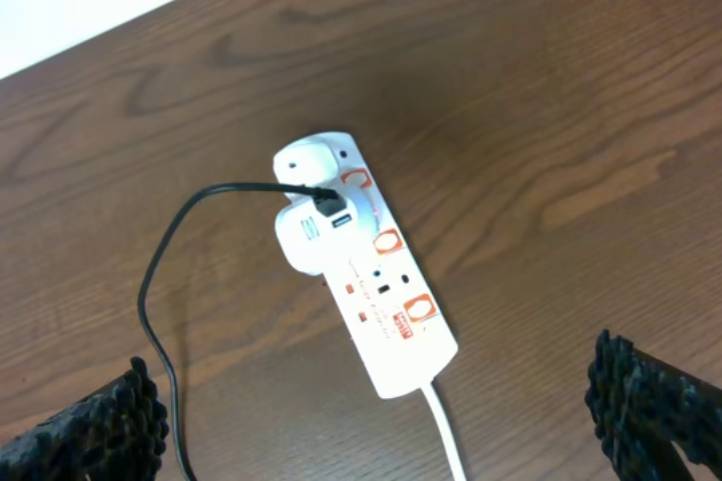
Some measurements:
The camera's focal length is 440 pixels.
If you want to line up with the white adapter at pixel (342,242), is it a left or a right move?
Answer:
Left
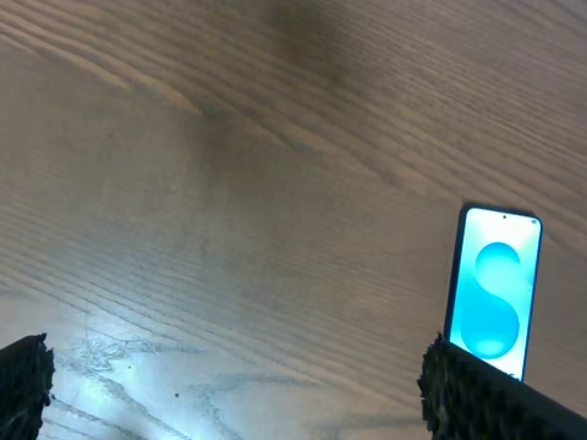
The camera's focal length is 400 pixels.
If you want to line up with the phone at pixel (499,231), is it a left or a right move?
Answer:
Right
